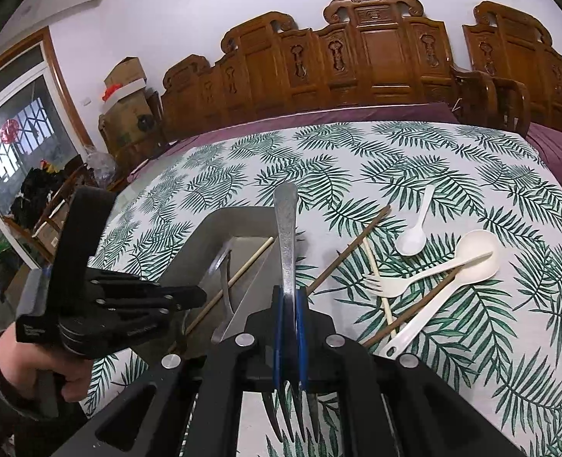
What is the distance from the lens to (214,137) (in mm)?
1371

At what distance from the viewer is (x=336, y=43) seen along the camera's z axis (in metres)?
0.930

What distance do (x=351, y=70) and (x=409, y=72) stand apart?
298 millimetres

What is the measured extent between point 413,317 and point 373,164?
28.7 centimetres

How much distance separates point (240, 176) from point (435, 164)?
1.271 feet

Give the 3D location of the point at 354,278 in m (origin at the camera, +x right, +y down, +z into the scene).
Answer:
(0.075, 0.051, 0.230)

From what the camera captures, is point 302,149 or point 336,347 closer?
point 336,347

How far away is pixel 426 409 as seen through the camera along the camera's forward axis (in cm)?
4.1

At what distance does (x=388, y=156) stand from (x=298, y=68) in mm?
1047

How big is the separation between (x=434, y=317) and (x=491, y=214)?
17.8 cm

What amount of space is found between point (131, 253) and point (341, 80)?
1.199 metres

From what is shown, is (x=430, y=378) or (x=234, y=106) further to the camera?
(x=234, y=106)

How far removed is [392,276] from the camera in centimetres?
21.7

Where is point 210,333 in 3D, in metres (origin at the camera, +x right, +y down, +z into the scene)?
(-0.077, 0.112, 0.228)

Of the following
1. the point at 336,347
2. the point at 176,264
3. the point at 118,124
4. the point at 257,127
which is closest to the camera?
the point at 336,347

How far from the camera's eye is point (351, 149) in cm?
44.3

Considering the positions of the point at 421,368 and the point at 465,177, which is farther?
the point at 465,177

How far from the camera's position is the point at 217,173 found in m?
0.563

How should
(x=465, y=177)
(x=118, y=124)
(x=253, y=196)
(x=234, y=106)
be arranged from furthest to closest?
(x=118, y=124) → (x=234, y=106) → (x=253, y=196) → (x=465, y=177)

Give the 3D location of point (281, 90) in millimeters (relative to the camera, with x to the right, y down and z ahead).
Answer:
(-4, -805, 1210)

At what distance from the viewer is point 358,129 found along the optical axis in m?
0.516

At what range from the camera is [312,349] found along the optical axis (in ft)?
0.253

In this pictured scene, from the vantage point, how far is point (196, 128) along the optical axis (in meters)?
1.658
